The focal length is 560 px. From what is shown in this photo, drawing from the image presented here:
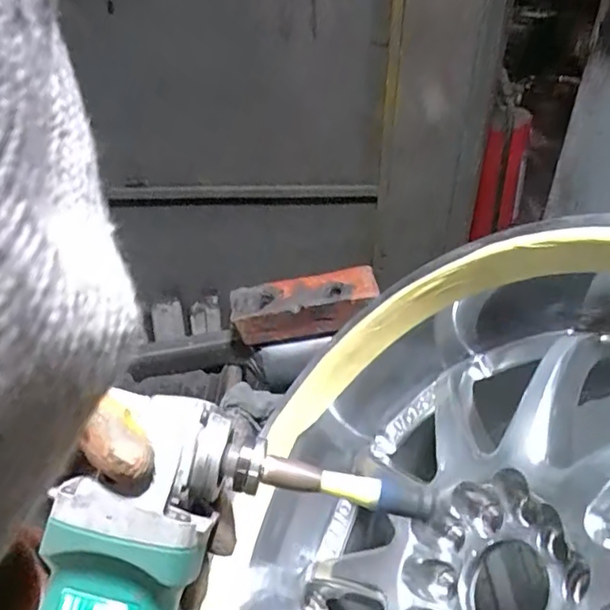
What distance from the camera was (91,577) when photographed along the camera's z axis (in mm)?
246

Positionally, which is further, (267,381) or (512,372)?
(267,381)

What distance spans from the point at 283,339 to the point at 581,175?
1.988 feet

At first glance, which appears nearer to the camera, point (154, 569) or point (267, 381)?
point (154, 569)

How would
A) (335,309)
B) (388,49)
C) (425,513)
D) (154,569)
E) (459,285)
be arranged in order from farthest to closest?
(388,49), (335,309), (459,285), (425,513), (154,569)

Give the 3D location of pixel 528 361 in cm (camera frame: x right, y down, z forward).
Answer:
(19.3, 4.9, 48.5)

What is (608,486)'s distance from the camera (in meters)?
0.319

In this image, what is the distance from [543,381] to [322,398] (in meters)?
0.211

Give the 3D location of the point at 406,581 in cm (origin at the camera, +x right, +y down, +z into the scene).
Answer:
(7.0, 19.2, 39.1)

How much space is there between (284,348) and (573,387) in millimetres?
343

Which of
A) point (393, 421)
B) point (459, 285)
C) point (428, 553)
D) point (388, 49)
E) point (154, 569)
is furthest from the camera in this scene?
point (388, 49)

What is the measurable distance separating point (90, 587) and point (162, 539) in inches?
1.49

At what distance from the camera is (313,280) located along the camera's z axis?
0.674 meters

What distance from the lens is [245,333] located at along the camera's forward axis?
0.661 m

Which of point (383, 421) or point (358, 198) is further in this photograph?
point (358, 198)

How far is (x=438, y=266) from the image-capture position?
0.482 m

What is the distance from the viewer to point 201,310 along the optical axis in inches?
63.15

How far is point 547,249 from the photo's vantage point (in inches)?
15.81

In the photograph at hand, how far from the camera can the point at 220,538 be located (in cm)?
29.9

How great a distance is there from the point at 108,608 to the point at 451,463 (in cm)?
25.6

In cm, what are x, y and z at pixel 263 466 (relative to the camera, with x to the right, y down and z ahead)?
(-2.1, 8.1, 28.2)

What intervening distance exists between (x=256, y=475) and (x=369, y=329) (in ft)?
0.842

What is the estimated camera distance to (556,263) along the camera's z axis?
403mm
